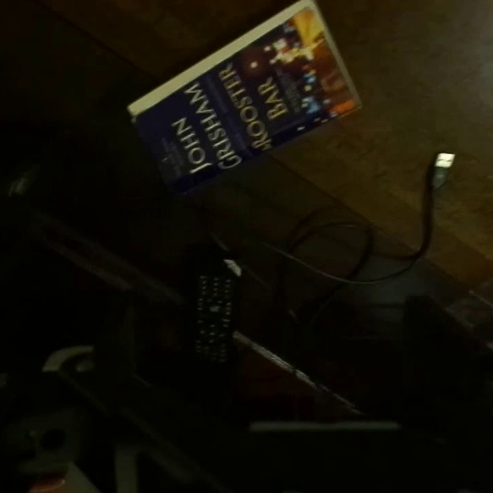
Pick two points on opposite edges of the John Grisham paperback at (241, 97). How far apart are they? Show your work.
Actual size ≈ 18.8 cm
Edges: (147, 143), (336, 51)
Apparent size = sqrt((336 - 147)^2 + (143 - 51)^2) = 210 px
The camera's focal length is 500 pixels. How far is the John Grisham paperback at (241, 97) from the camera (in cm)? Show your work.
Distance from the camera = focal length * actual size / apparent size = 500 * 18.8 / 210 = 44.8 cm
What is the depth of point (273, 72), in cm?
43.8
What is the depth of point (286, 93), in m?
0.441
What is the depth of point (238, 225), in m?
0.564
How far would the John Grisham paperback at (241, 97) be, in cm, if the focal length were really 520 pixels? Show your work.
Distance from the camera = focal length * actual size / apparent size = 520 * 18.8 / 210 = 46.6 cm
